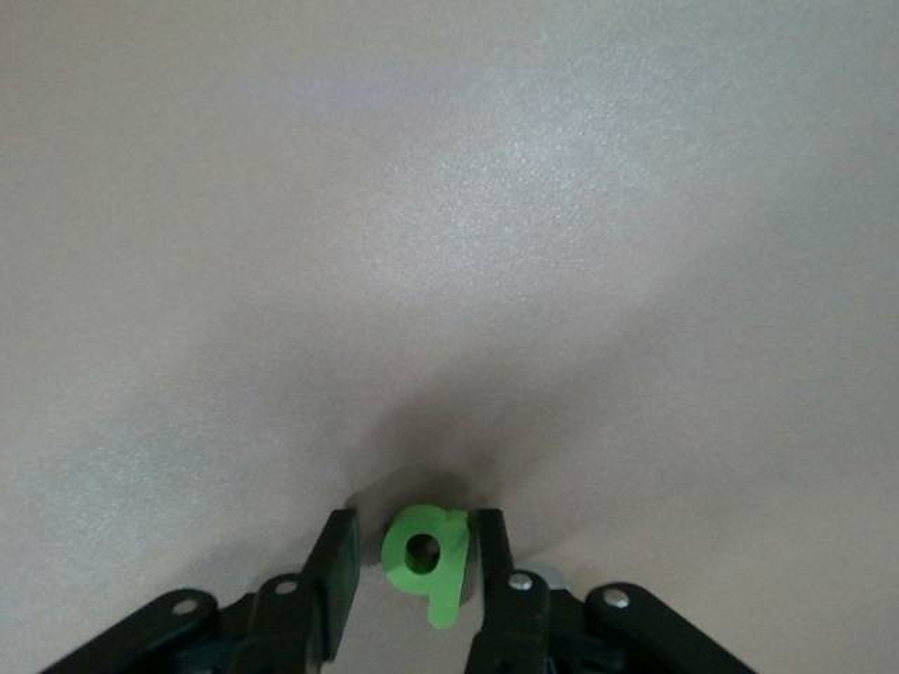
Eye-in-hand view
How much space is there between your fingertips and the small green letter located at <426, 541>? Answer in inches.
0.2 inches

